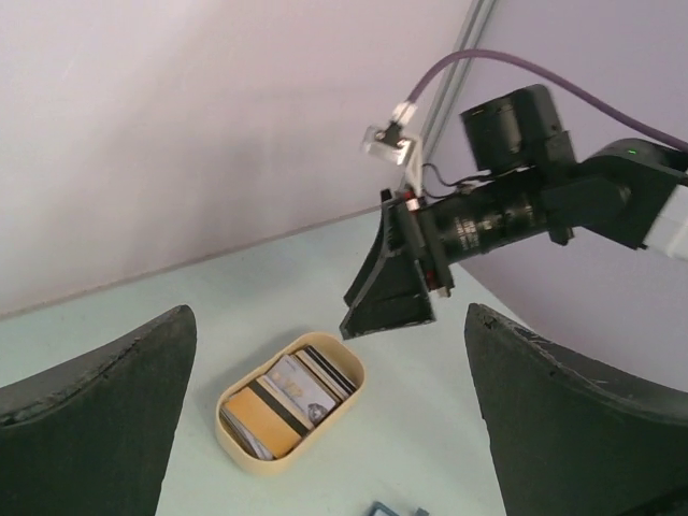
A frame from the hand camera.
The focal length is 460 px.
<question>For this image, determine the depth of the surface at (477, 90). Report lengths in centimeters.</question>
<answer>Around 80.1 cm</answer>
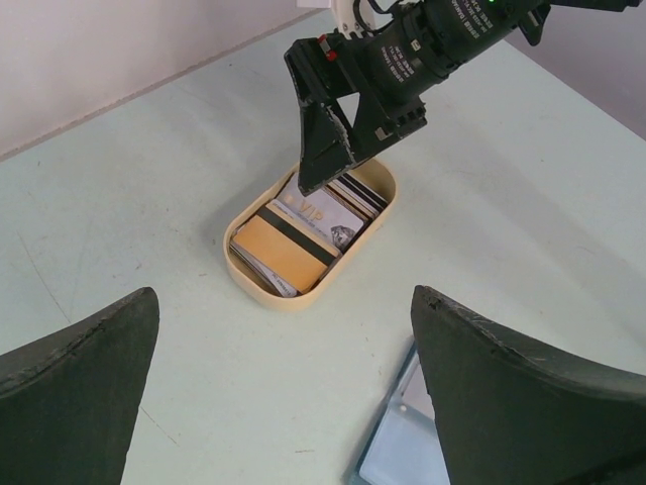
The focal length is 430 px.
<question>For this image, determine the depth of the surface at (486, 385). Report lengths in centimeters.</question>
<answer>Around 9.7 cm</answer>
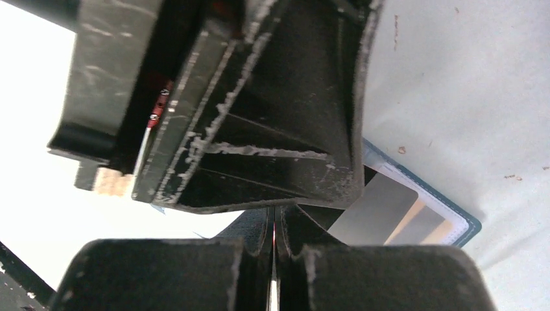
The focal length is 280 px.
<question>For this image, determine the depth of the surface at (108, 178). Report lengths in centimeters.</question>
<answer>Around 5.8 cm</answer>
